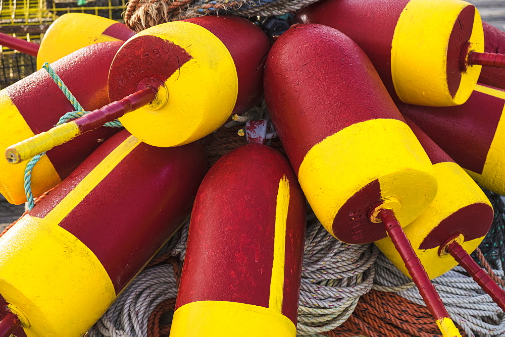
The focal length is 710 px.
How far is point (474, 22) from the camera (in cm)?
99.7
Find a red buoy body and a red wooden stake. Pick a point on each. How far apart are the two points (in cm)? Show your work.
Red buoy body: at (345, 134), depth ~ 88.1 cm
Red wooden stake: at (414, 266), depth ~ 82.2 cm
Gap across the image ~ 17.1 cm
Depth gap = 88.1 - 82.2 = 5.9 cm
Distance = sqrt(gap across the image**2 + depth gap**2) = sqrt(17.1**2 + 5.9**2) = 18.1 cm
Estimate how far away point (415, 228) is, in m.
0.959
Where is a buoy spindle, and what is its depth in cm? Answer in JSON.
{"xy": [78, 126], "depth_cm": 77.2}
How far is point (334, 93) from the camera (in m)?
0.913
